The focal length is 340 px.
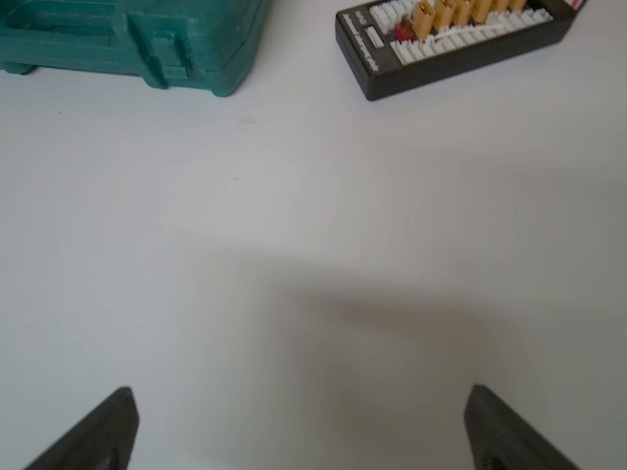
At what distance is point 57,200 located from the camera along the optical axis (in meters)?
0.19

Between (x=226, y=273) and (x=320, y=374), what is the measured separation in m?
0.07

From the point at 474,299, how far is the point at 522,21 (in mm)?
173

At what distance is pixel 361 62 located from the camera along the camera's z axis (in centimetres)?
20.2

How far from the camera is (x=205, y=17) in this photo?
17.5cm

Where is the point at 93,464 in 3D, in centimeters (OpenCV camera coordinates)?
(-5.2, 5.0, 7.8)

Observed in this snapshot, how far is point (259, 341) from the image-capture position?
16.0 cm

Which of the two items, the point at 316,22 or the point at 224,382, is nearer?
the point at 224,382

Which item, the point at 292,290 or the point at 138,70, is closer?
the point at 292,290

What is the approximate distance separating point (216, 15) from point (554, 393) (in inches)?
9.33

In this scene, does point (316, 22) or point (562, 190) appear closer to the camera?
point (562, 190)

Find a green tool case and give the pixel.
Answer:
(101, 3)

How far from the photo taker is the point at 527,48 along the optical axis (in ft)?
0.73

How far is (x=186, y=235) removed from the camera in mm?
182

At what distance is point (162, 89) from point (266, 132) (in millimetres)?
82

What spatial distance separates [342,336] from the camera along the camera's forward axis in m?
0.16

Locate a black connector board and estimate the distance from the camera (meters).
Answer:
(458,24), 0.215 meters

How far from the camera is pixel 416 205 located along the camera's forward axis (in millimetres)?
185

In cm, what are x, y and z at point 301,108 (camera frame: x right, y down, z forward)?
(-0.8, -7.7, 21.4)
